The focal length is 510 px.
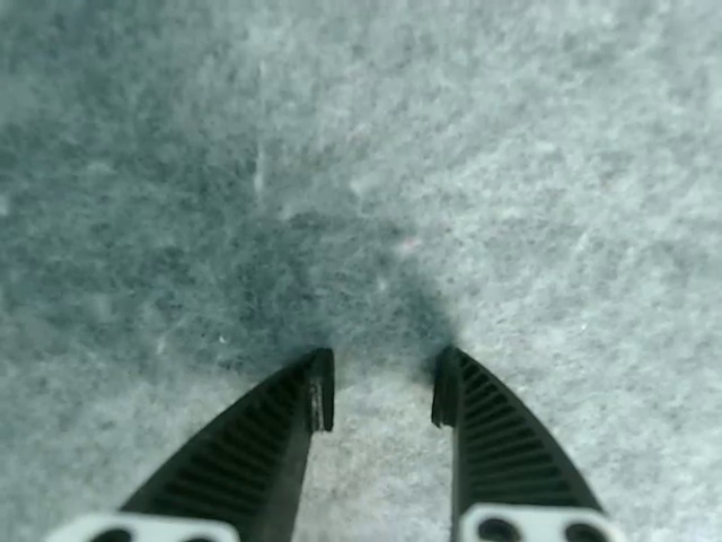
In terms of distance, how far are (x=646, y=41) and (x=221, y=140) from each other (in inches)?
3.53

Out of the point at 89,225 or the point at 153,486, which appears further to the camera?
the point at 89,225

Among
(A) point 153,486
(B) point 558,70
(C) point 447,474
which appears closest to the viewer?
(A) point 153,486

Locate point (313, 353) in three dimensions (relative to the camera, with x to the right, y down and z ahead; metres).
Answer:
(-0.013, 0.019, 0.115)

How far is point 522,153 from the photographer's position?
0.108m

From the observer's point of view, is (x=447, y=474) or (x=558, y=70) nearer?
(x=558, y=70)

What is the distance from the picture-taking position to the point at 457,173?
0.109m

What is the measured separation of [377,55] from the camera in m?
0.104

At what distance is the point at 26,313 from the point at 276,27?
3.38 inches

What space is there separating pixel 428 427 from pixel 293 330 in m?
0.041

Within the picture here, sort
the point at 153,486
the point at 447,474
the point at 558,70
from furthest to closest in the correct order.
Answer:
the point at 447,474 → the point at 558,70 → the point at 153,486

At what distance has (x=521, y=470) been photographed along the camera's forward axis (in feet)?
0.281

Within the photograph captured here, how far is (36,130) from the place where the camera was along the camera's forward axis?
0.109m

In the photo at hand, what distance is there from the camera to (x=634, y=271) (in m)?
0.114

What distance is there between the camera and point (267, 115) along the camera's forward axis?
0.352 ft

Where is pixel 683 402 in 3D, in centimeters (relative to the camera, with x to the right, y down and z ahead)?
(7.4, 3.1, 12.1)

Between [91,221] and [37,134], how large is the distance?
0.069 ft

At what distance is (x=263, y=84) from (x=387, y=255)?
45 mm

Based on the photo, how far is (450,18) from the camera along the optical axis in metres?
0.102

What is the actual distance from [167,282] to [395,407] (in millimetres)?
61

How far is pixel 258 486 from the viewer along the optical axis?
3.26 inches

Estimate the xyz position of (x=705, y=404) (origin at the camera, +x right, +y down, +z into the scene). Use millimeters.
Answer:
(80, 32, 121)
